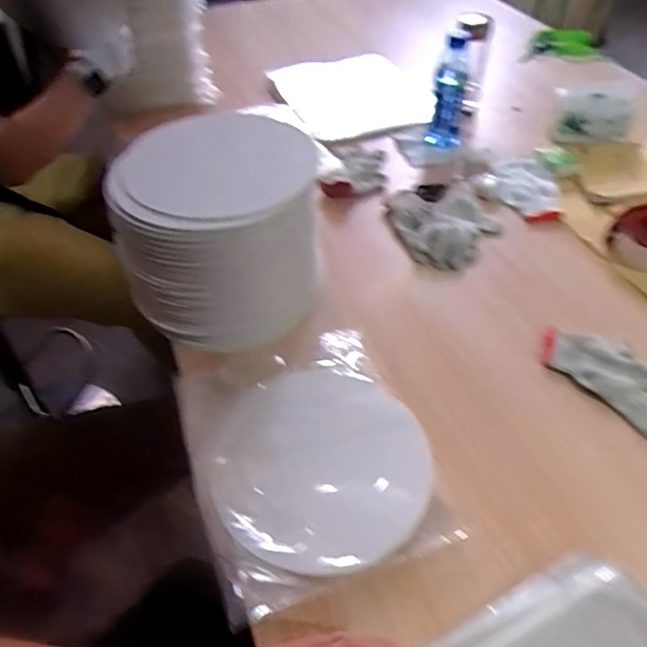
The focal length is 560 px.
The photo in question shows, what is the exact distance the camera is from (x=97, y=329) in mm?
1570

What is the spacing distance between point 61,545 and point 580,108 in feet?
4.629

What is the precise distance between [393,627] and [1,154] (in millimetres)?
908

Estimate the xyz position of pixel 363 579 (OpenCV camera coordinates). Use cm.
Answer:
(3.9, 24.6, 53.9)

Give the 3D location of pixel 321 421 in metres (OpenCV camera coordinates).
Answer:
(-0.003, 0.113, 0.646)

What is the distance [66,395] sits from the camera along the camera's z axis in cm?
173.5

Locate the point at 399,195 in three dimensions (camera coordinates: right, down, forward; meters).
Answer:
(0.134, -0.226, 0.984)

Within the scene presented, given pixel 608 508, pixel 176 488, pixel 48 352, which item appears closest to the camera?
pixel 608 508

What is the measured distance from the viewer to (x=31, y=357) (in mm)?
1612

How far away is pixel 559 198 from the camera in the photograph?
3.235 feet

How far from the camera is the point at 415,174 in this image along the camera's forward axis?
1.075 meters

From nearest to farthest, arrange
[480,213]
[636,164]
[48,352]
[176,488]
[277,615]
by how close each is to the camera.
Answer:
[277,615], [480,213], [636,164], [176,488], [48,352]

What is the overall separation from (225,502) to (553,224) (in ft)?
2.276

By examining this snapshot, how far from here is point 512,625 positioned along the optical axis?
0.525 m

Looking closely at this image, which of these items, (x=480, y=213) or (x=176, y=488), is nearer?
(x=480, y=213)

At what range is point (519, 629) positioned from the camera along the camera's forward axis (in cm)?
52.2

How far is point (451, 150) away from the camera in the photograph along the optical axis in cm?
111.2

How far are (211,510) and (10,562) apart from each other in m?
0.864

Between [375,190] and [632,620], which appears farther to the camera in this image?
[375,190]

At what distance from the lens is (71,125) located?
91.7 centimetres

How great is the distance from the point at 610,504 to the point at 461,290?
0.347m

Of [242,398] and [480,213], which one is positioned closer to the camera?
[242,398]

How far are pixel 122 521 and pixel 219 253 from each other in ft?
2.826
